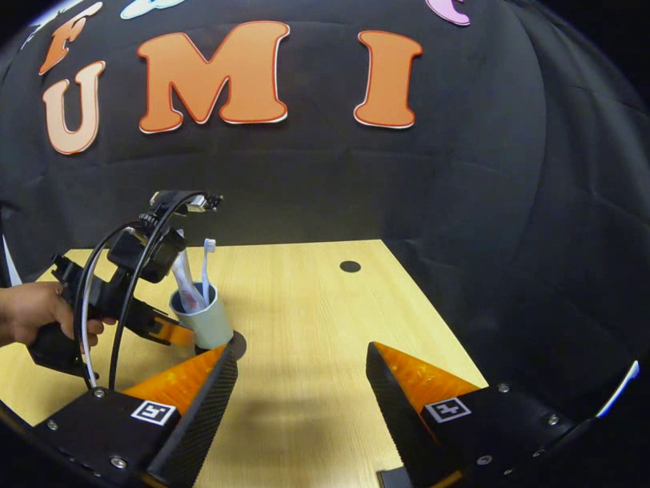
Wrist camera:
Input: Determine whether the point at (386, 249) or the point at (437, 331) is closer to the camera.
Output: the point at (437, 331)
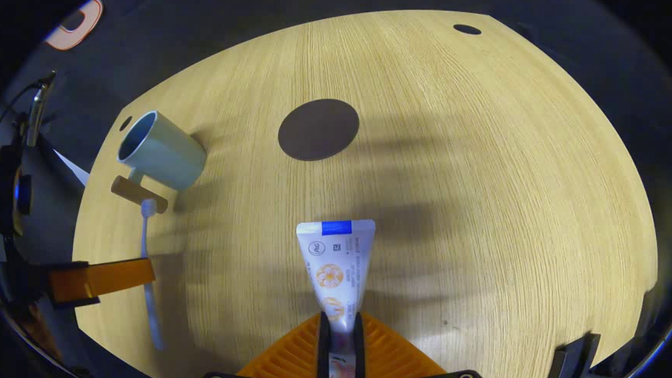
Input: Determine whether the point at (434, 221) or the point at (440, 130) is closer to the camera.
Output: the point at (434, 221)
